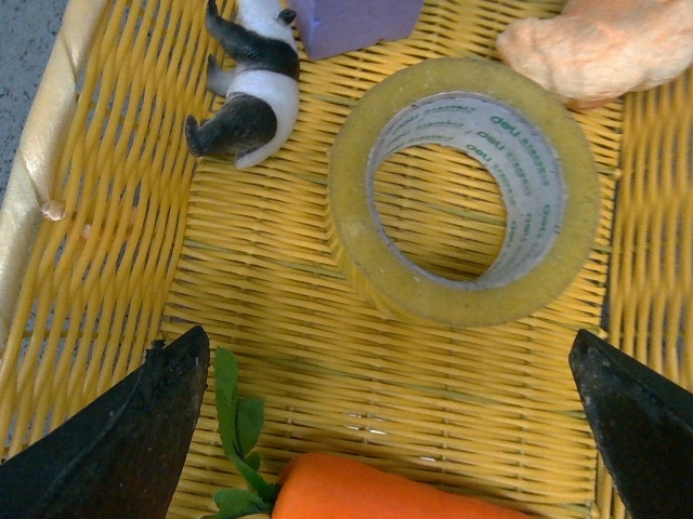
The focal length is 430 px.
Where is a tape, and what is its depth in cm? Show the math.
Pixel: (474, 107)
Opposite edges: (328, 191), (599, 191)
Size in the image = 599 - 328 = 271 px
Real size ≈ 10.8 cm
Distance = focal length × real size / size in the image = 430 × 10.8 / 271 = 17.1 cm
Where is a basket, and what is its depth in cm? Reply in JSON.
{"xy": [162, 242], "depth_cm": 19.1}
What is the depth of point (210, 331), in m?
0.195
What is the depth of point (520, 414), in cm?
20.4
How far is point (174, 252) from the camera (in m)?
0.195
